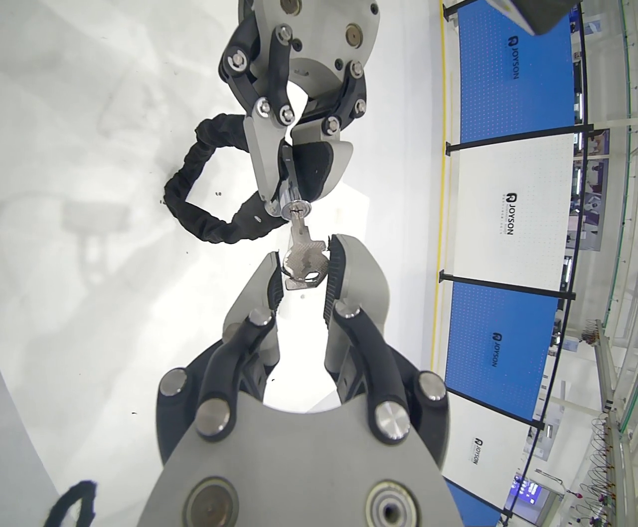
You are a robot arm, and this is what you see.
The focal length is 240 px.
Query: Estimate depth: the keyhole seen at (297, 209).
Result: It's about 14.4 cm away.
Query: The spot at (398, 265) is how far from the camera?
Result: The camera is 207.7 cm from the spot at (398, 265).
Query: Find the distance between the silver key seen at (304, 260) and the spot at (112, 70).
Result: Straight line: 37.0 cm.
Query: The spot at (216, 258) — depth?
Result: Close to 39.7 cm.
